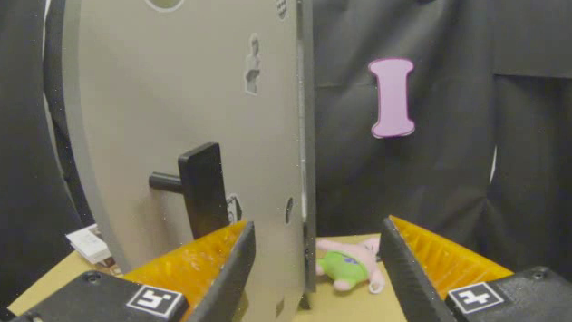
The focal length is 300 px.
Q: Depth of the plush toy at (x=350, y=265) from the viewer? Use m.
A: The plush toy at (x=350, y=265) sits about 0.693 m away.
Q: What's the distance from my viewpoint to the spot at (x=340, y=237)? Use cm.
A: It's 102.3 cm away.
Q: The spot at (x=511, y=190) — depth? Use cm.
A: I'd say 85.3 cm.
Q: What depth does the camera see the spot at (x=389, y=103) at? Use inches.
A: It's about 36.1 in away.
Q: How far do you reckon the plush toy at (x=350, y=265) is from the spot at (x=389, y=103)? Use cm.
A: About 59.1 cm.
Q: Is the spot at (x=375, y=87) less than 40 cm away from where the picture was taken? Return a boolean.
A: false
